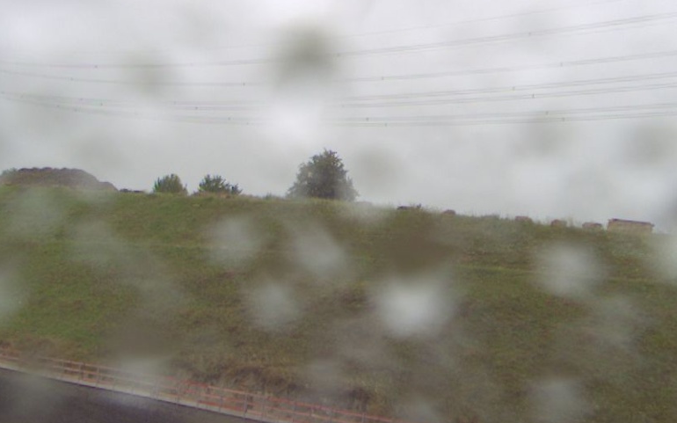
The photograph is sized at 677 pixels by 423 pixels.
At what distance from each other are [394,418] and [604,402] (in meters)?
10.7

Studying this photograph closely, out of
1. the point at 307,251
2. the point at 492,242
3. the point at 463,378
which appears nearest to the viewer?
the point at 463,378

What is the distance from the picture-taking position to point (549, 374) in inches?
1848

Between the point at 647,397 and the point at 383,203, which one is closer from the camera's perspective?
the point at 647,397

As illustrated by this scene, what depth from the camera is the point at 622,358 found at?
153 feet

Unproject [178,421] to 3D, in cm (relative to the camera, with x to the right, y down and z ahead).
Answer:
(-973, 1222, 5134)

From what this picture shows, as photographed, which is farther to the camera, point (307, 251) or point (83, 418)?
point (307, 251)

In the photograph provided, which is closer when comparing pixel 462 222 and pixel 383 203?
pixel 462 222

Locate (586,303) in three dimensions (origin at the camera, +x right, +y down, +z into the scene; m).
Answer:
(14.92, 5.38, 52.13)

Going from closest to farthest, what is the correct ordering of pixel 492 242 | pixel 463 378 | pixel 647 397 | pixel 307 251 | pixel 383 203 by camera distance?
1. pixel 647 397
2. pixel 463 378
3. pixel 492 242
4. pixel 307 251
5. pixel 383 203

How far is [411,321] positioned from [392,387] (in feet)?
23.0

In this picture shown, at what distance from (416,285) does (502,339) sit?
935 cm

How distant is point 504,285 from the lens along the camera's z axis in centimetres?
5642

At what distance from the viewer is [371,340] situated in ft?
178

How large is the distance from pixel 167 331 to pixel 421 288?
18963mm

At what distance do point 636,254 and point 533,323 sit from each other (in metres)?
12.3

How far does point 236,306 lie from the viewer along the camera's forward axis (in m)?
63.6

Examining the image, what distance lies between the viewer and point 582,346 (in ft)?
159

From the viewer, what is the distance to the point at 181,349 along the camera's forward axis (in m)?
59.5

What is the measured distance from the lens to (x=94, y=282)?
7555 cm

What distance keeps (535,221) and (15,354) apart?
4169cm

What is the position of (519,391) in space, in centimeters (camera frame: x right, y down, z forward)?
(971, 938, 4623)

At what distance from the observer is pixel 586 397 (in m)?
44.4
